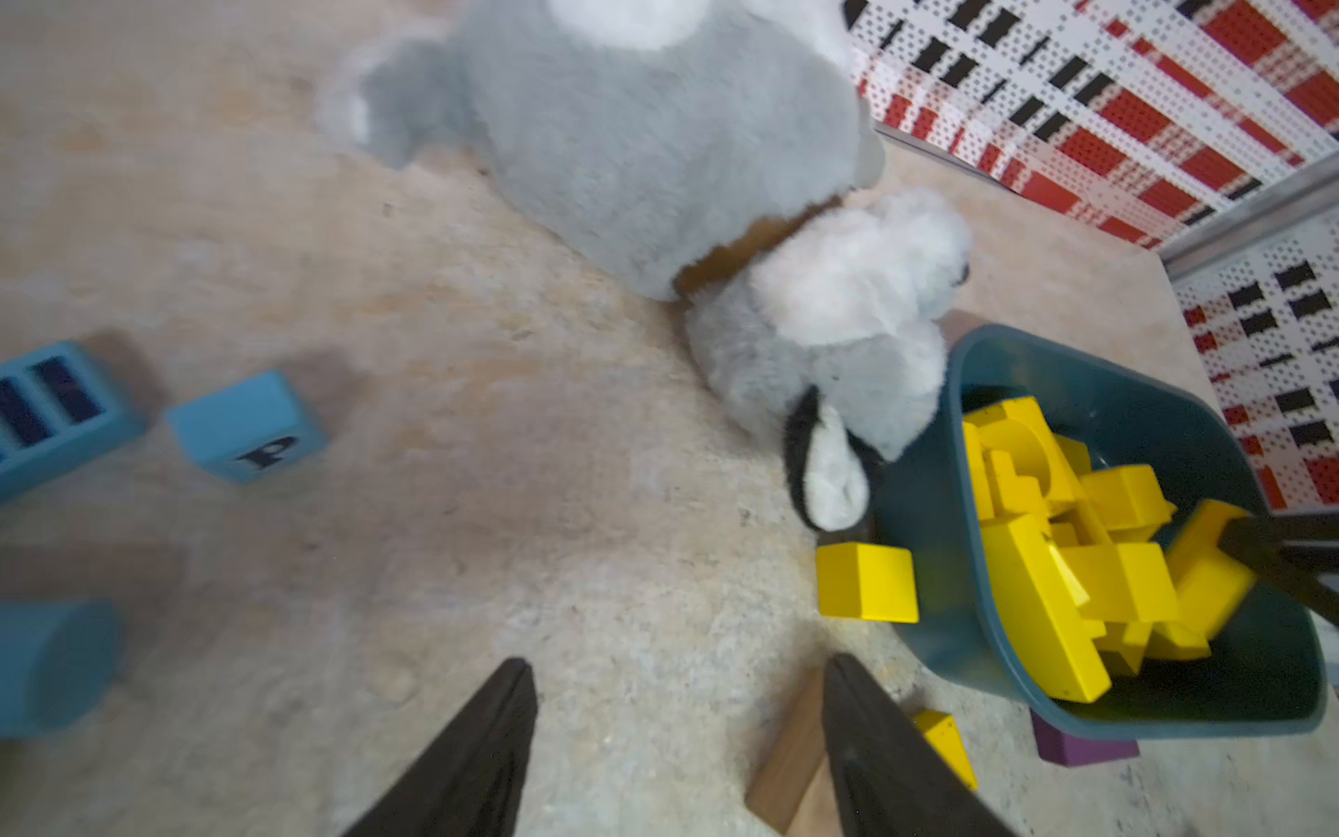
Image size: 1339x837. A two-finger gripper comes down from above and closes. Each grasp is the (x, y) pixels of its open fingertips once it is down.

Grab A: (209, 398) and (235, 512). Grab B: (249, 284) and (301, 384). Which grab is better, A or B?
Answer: A

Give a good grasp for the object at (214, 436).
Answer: [[171, 393], [335, 504]]

